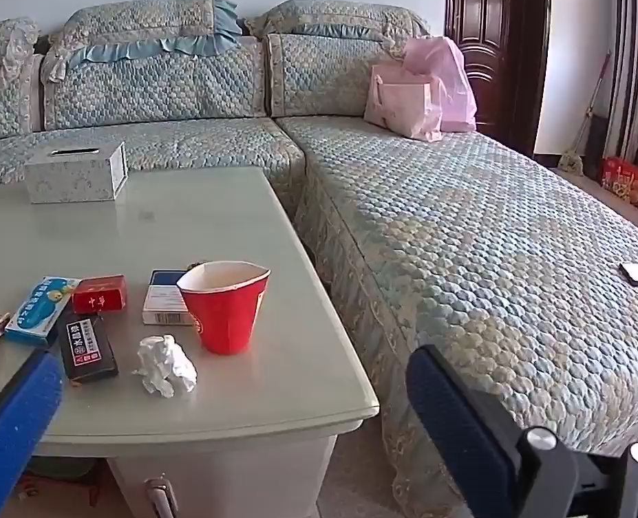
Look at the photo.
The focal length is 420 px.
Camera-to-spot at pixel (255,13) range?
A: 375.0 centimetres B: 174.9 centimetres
B
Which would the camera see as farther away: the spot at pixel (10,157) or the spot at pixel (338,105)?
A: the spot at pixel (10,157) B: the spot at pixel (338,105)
B
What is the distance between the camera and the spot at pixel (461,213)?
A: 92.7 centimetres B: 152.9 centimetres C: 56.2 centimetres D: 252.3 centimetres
A
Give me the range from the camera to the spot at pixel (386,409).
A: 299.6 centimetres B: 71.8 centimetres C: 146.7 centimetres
B
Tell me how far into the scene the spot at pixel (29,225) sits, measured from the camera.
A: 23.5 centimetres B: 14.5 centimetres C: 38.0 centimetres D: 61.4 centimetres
D
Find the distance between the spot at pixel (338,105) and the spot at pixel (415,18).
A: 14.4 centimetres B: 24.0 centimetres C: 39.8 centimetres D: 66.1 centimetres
D
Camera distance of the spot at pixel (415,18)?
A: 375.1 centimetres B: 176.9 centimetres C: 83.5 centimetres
B
